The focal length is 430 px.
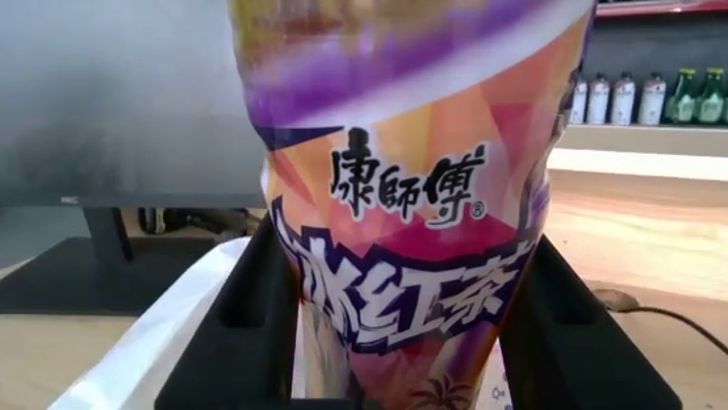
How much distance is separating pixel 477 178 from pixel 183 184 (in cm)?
46.4

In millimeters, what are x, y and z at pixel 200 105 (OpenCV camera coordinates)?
(-176, -106, 461)

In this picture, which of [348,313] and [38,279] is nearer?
[348,313]

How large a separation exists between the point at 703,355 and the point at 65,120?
27.00 inches

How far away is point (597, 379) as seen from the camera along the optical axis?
0.226 ft

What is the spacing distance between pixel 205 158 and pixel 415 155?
1.456ft

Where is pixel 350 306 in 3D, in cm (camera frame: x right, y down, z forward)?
(-0.3, 1.9, 8.0)

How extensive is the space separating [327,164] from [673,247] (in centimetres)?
50.1

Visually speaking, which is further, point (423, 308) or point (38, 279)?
point (38, 279)

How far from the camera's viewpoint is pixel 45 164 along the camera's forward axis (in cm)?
49.9

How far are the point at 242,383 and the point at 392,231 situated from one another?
34 millimetres

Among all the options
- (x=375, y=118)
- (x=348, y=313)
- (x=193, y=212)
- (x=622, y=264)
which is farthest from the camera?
(x=193, y=212)

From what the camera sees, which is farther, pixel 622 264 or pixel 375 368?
pixel 622 264

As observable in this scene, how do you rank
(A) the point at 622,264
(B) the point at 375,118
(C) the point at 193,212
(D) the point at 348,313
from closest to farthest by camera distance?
(B) the point at 375,118 < (D) the point at 348,313 < (A) the point at 622,264 < (C) the point at 193,212

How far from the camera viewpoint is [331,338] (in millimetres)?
87

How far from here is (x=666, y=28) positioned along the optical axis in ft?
5.14

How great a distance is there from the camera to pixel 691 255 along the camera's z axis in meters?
0.44

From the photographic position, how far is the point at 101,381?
0.18 metres

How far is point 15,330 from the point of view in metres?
0.46

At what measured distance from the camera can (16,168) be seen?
1.657 feet

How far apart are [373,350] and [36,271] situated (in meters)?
0.65

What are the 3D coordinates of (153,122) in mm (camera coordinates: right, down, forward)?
(-232, -90, 471)

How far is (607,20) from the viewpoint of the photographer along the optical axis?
1.62 metres
